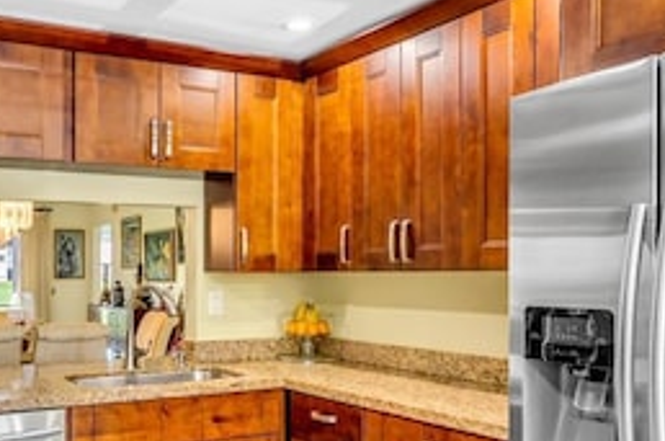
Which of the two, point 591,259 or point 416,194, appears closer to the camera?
point 591,259

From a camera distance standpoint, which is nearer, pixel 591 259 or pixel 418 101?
pixel 591 259

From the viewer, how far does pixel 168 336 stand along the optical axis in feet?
12.1

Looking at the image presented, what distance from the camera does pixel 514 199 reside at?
2.09 m

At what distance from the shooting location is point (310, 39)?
11.4ft

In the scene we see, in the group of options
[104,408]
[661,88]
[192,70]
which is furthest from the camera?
[192,70]

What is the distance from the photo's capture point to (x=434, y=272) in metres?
3.28

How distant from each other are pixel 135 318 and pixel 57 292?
403mm

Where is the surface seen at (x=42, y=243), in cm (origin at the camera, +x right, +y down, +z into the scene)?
(-131, 10, 334)

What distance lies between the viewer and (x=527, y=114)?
208 centimetres

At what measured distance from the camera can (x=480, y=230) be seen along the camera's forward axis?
2896mm

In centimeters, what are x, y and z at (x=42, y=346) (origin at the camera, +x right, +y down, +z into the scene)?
(-131, 57, 331)

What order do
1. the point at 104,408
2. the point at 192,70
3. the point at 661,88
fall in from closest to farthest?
the point at 661,88
the point at 104,408
the point at 192,70

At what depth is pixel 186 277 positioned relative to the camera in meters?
3.78

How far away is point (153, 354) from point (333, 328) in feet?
3.14

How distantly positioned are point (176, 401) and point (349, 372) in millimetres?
875

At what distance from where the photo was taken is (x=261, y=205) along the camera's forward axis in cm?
368

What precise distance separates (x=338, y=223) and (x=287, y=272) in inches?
16.5

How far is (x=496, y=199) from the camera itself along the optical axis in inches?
112

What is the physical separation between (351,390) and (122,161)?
1.35 m

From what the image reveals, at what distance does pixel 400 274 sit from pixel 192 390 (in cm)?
116

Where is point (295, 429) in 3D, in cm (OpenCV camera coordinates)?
(-17, 90, 330)
